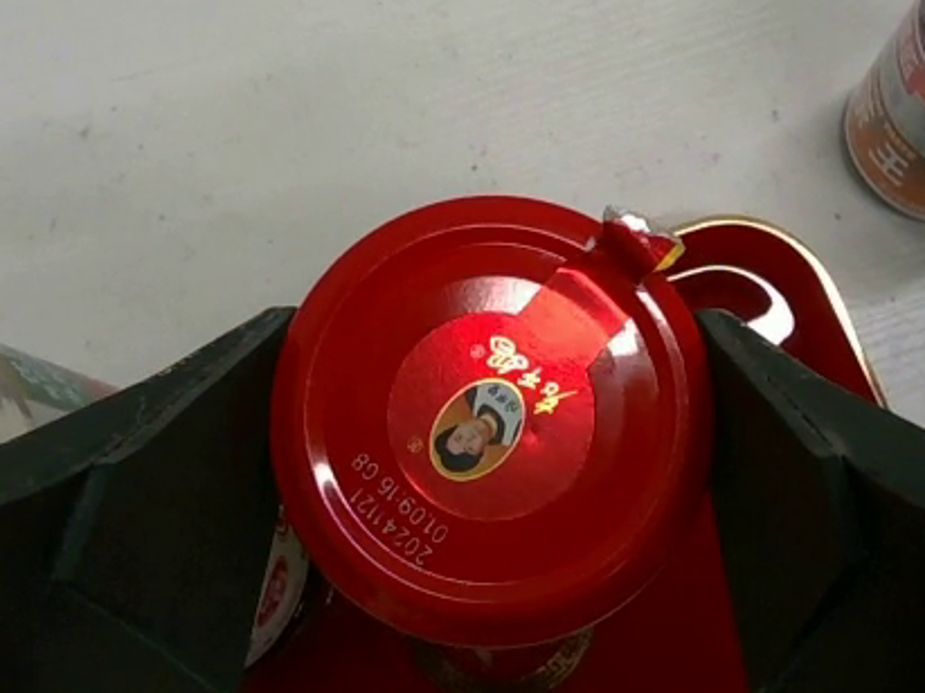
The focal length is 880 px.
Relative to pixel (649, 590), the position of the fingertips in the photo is higher.
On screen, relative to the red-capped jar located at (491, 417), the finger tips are higher.
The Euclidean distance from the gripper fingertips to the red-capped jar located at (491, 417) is 1.0 in.
